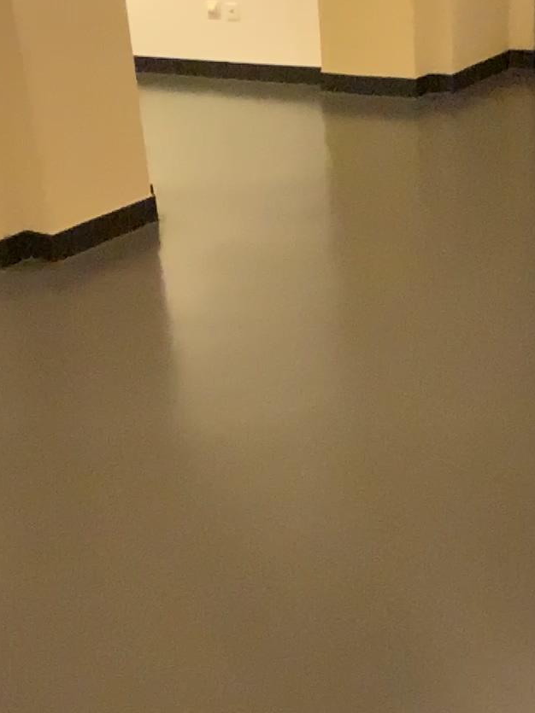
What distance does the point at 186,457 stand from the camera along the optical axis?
3252 mm

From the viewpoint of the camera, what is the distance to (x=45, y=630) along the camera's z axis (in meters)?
2.60

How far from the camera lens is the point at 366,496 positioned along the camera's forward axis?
300 cm

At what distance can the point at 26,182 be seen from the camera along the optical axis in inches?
184

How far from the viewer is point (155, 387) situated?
3666 mm

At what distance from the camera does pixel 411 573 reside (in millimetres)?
2670

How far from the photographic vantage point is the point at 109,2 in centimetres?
483

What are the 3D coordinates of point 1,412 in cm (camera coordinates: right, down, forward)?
(-69, 15, 359)

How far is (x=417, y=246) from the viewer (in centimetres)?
462

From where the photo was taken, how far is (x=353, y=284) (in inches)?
169
